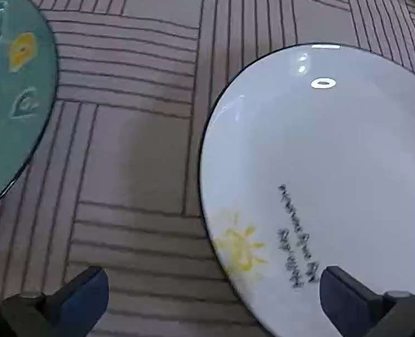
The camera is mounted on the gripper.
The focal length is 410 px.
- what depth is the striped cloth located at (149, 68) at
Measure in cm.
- 24.2 cm
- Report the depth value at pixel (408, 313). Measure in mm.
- 82 mm
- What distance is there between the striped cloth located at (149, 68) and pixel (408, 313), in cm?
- 20.1 cm
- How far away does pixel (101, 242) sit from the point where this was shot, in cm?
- 18.9 cm
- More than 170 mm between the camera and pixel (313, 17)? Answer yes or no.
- yes
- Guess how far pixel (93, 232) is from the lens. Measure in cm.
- 19.1 cm
